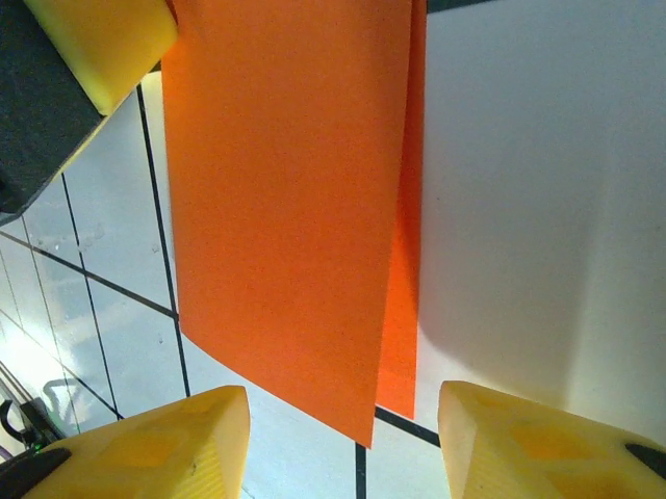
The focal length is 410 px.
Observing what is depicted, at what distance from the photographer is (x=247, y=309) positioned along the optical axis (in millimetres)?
144

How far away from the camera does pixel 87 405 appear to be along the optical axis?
1.030ft

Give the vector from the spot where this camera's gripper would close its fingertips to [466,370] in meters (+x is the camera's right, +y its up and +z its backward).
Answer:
(0.029, 0.007, -0.002)

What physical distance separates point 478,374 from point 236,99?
9.9cm

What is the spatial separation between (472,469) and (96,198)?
0.206m

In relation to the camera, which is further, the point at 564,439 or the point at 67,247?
the point at 67,247

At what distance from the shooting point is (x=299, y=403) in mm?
139

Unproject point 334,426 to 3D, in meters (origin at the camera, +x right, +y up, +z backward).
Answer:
(0.001, -0.055, -0.130)

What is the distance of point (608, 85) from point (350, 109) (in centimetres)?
5.1

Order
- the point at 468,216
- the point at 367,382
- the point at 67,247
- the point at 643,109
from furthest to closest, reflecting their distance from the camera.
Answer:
the point at 67,247
the point at 367,382
the point at 468,216
the point at 643,109

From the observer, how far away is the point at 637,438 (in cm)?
6.4

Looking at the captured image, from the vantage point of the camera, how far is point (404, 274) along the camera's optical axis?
9.9cm

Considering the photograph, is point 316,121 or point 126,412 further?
point 126,412

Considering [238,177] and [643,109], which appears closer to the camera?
[643,109]

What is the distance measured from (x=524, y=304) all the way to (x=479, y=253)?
0.044 feet

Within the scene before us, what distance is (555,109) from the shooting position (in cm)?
7.0

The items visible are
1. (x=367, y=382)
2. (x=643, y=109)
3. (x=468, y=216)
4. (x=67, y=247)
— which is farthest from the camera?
(x=67, y=247)

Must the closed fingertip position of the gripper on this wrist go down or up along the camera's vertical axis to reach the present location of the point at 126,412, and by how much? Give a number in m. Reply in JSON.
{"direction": "down", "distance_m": 0.067}

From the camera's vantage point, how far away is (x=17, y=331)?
0.415 meters

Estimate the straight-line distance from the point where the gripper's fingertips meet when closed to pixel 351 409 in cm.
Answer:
3.2

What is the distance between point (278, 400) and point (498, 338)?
0.088 metres

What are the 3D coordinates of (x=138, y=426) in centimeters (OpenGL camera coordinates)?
(-3.4, -3.1, -7.2)

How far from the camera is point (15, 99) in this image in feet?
0.338

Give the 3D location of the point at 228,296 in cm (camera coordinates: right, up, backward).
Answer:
(-3.8, -1.6, -15.0)

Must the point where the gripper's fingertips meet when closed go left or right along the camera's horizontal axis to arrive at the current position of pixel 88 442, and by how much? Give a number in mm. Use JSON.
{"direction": "left", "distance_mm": 42}

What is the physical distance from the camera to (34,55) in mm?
101

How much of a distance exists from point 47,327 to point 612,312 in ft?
1.272
